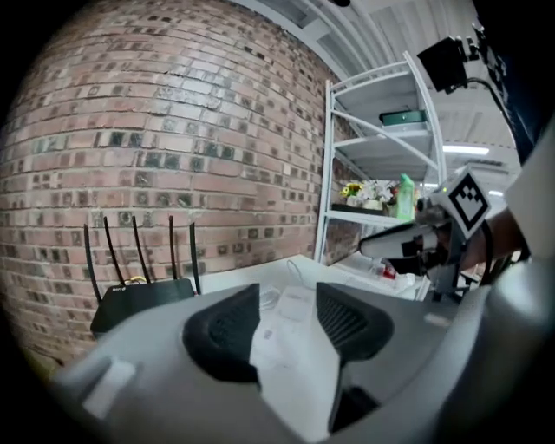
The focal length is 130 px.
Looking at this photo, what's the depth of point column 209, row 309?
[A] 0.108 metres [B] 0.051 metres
[B] 0.051 metres
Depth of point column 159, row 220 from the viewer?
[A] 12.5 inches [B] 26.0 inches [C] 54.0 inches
[A] 12.5 inches
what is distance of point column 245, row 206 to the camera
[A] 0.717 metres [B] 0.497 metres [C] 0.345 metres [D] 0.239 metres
[B] 0.497 metres
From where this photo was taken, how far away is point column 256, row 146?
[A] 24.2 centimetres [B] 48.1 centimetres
[B] 48.1 centimetres
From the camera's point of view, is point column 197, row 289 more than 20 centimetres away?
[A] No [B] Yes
[B] Yes
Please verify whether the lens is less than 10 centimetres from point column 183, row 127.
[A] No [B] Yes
[A] No
